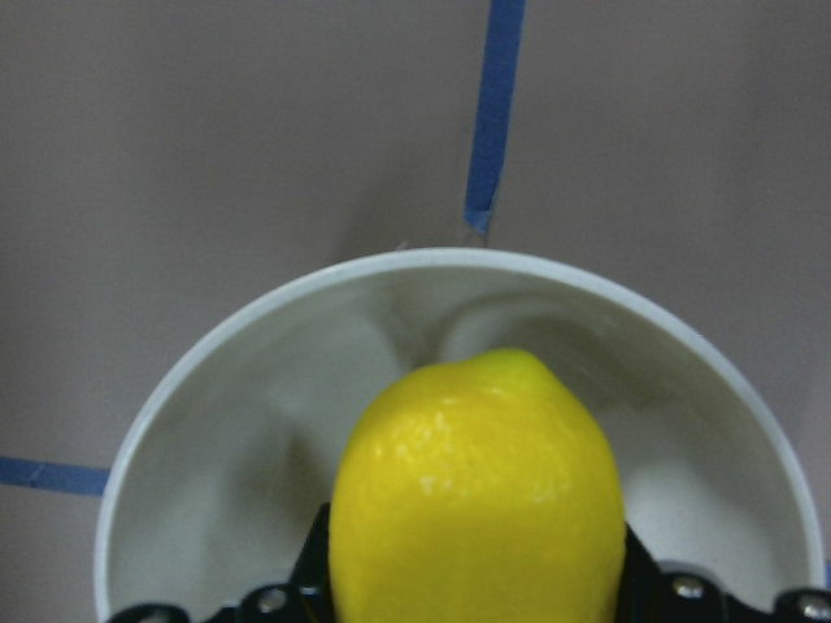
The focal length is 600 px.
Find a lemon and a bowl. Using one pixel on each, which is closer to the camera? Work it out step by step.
Lemon: at (477, 500), depth ≈ 11.1 cm
Bowl: at (229, 454), depth ≈ 16.1 cm
Depths: 11.1 < 16.1
Answer: lemon
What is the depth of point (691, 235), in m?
0.181
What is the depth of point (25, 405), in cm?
20.2
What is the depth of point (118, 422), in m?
0.200
